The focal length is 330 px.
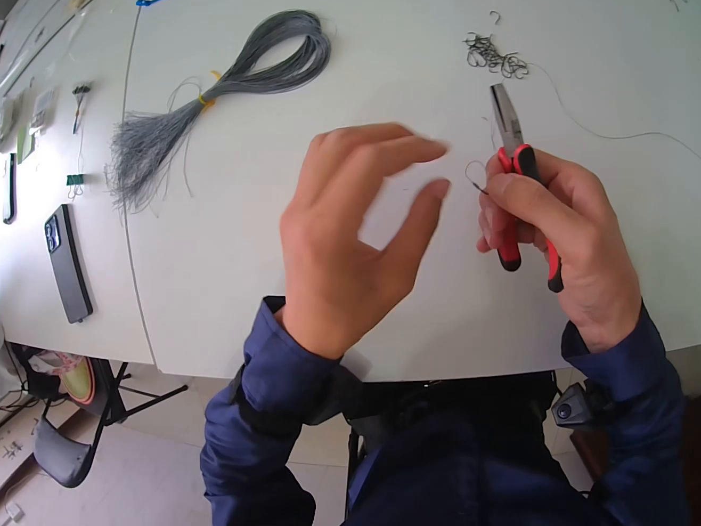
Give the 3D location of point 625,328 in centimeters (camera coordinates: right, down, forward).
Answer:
(15.9, 3.3, 13.6)

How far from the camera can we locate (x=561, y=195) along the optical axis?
15.8 centimetres

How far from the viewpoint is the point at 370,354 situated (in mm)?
278

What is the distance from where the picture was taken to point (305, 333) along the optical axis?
18.4 cm

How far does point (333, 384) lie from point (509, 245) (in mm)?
173

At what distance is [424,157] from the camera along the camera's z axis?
0.150m

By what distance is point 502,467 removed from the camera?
229 millimetres

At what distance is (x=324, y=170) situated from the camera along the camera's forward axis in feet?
0.488

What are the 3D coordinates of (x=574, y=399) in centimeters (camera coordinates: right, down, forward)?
(16.5, 9.6, 18.4)

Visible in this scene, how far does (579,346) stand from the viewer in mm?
187

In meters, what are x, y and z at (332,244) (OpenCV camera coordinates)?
(-0.008, -0.008, 0.141)

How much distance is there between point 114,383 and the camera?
2.869 feet

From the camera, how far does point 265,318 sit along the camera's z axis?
21.2 cm
